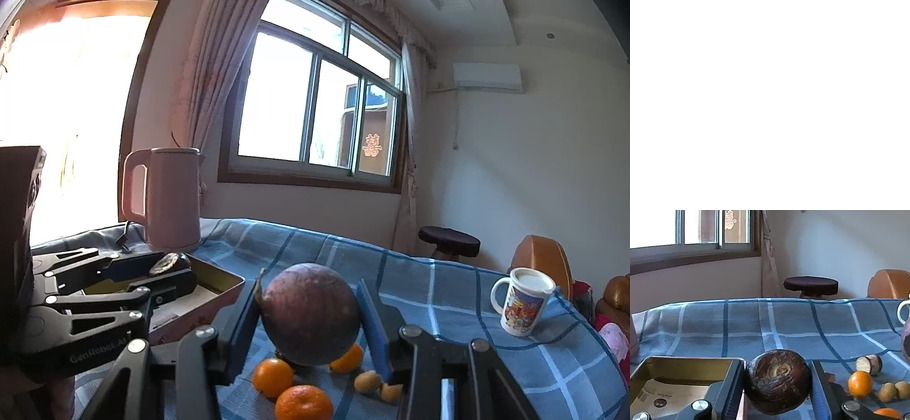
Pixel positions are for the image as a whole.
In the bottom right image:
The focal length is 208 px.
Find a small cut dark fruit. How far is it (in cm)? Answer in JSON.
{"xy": [869, 364], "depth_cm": 28.7}
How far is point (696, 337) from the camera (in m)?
0.410
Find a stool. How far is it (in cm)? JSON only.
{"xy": [810, 286], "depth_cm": 216.5}
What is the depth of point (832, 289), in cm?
217.5
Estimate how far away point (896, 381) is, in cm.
27.5
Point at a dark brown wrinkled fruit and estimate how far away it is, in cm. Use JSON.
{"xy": [777, 382], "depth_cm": 10.3}
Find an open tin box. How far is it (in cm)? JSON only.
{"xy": [664, 377], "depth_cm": 27.1}
